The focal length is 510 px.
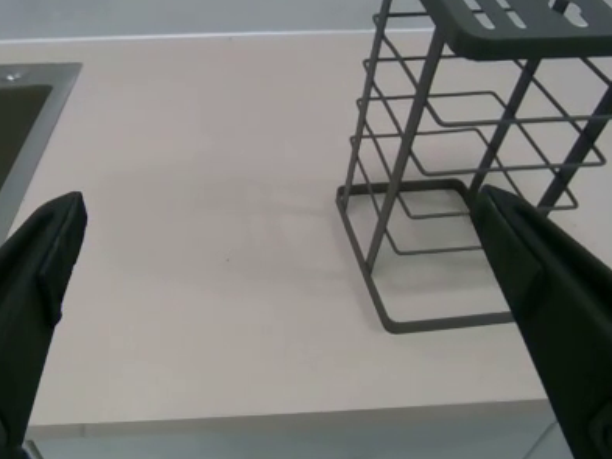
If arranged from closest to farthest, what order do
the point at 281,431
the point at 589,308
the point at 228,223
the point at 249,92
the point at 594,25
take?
the point at 589,308 < the point at 594,25 < the point at 281,431 < the point at 228,223 < the point at 249,92

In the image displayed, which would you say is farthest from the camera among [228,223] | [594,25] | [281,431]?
[228,223]

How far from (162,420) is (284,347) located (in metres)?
0.088

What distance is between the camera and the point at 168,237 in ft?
1.283

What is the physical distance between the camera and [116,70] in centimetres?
59.4

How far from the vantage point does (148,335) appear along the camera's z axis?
322 mm

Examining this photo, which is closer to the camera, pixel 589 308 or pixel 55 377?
pixel 589 308

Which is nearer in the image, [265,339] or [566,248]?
[566,248]

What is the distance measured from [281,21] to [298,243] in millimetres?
439

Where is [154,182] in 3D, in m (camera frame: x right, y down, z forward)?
(-0.137, -0.042, 0.439)

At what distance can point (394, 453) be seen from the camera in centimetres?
36.4

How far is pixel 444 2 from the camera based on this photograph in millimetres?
241

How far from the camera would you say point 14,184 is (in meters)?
0.424

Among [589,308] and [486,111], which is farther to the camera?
[486,111]

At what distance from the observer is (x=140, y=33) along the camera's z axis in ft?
2.242

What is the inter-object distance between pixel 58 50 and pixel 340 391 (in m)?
0.584

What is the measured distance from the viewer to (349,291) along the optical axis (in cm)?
36.6

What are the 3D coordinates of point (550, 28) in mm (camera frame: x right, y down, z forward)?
(102, -85, 226)

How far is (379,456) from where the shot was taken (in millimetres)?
364

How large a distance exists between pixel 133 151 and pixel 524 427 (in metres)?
0.394

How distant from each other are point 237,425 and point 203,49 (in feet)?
1.690

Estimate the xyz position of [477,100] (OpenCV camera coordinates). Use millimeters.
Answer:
(188, -144, 590)
